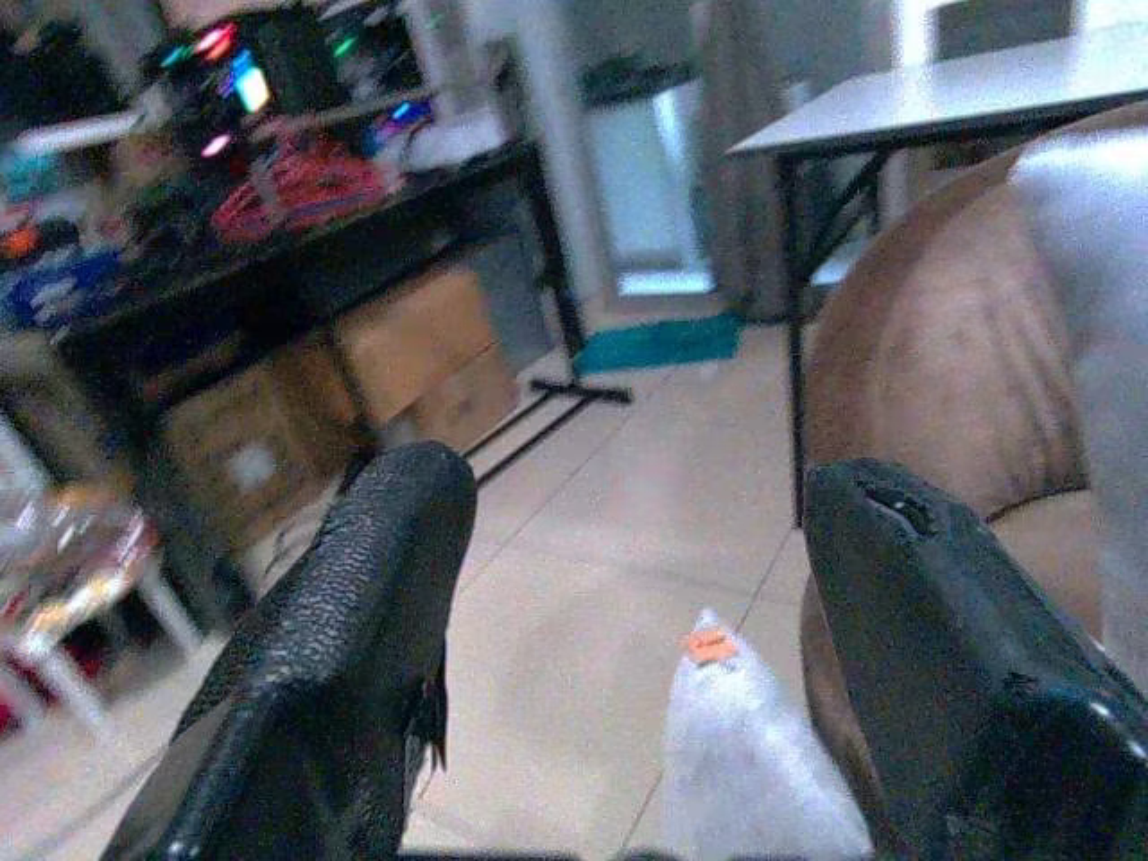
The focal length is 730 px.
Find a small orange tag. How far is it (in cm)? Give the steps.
Location: (707, 646)
Opposite edges: (686, 652), (731, 640)
Apparent span = √((731 − 686)² + (652 − 640)²) = 47 px
Physical span ≈ 4.5 cm
Depth = focal length × physical span ÷ apparent span = 730 × 4.5 ÷ 47 = 69.9 cm
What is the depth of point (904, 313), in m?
0.705
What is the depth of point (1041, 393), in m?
0.734
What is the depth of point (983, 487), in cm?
74.1
